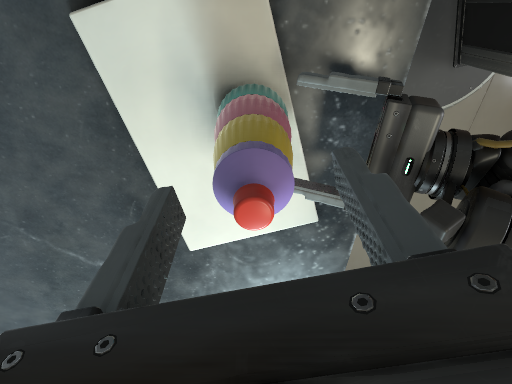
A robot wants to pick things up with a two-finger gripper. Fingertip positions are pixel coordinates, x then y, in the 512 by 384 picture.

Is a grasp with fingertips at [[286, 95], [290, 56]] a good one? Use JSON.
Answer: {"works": false, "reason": "off_balance"}

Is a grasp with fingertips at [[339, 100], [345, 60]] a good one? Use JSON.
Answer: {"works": true}

